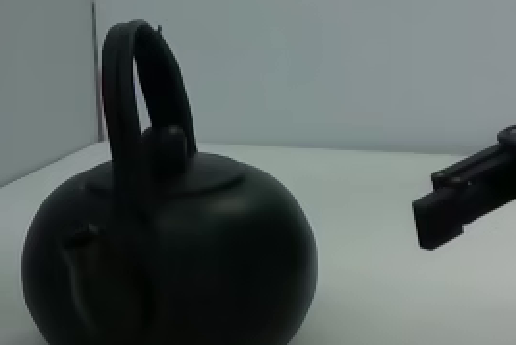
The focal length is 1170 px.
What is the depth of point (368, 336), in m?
0.553
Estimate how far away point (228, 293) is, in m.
0.482
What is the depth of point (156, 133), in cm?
50.3
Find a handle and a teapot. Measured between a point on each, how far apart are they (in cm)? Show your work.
Handle: pixel (137, 45), depth ≈ 51.2 cm
Teapot: pixel (168, 263), depth ≈ 47.5 cm
Difference across the image ≈ 9.4 cm
Depth difference = 51.2 - 47.5 = 3.7 cm
Straight-line distance = √(difference across the image² + depth difference²) = √(9.4² + 3.7²) = 10.1 cm
